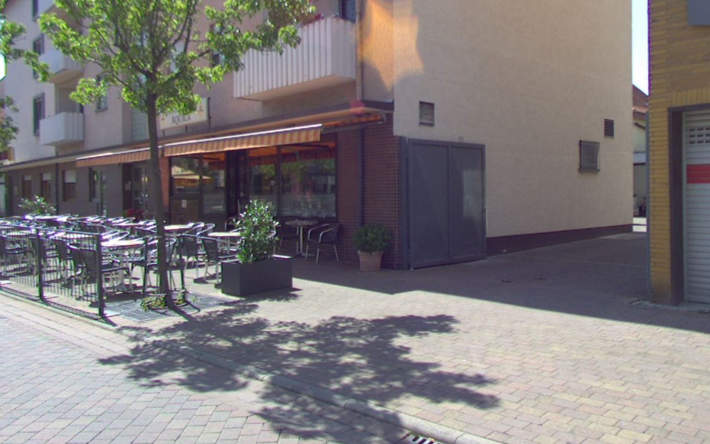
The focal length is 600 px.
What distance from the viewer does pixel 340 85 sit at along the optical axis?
12.4m

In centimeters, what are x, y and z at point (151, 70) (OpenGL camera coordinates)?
(-274, 200, -823)

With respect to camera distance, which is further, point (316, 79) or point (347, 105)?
point (316, 79)

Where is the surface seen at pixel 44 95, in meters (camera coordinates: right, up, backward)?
(-15.02, 5.99, -29.88)

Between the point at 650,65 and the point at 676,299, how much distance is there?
2.94 metres

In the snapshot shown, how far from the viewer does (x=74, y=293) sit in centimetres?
954

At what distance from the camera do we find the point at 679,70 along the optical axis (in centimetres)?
719

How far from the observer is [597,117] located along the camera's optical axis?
16.3m

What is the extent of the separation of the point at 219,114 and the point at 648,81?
11714 mm

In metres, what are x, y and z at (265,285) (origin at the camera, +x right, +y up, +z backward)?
(-1.33, -0.92, -9.21)

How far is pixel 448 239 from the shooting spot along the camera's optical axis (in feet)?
39.5

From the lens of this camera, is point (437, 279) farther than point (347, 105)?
No

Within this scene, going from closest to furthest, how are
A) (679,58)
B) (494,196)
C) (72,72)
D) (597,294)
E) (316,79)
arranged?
(679,58) → (597,294) → (316,79) → (494,196) → (72,72)

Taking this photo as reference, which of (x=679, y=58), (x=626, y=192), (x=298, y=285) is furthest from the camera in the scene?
(x=626, y=192)

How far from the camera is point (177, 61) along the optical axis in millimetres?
7964

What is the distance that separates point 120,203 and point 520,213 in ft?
48.5

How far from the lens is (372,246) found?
11.1 meters

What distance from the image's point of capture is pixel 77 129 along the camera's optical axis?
25190 millimetres

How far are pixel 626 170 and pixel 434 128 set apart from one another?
8547 mm

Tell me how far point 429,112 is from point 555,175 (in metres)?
4.87

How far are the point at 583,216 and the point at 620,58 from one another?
5.07 meters

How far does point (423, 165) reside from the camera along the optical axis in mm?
11563

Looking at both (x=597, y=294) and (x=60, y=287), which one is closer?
(x=597, y=294)
